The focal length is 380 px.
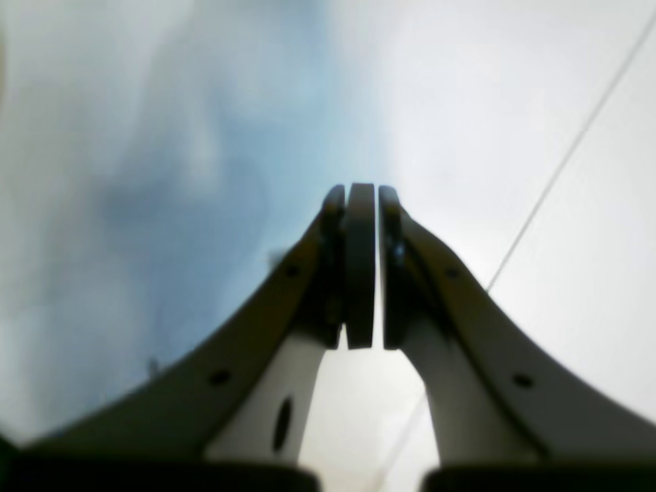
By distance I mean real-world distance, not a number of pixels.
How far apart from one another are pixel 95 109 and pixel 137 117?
0.069 ft

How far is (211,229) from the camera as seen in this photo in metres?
0.198

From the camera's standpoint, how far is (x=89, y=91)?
197 mm

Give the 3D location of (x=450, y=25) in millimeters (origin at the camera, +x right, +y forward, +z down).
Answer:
(58, 172, -105)

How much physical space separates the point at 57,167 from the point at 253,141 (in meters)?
0.101

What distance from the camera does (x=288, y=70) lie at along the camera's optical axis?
0.601ft

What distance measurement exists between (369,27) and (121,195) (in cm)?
14.8

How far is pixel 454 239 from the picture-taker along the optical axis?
183 mm

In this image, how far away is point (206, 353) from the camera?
65 millimetres

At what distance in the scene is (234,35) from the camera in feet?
0.604

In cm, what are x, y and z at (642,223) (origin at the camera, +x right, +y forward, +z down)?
(16.5, 17.9, -1.2)

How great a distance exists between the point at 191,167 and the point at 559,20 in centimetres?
19.1

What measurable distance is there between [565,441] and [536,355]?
18mm

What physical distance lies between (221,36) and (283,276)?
0.498 ft

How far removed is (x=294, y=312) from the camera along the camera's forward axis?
73 millimetres

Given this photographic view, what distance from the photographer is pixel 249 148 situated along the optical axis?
0.624 feet

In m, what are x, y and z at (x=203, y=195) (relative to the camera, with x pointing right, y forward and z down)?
(-0.062, 0.196, -0.026)

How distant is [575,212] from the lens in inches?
7.08
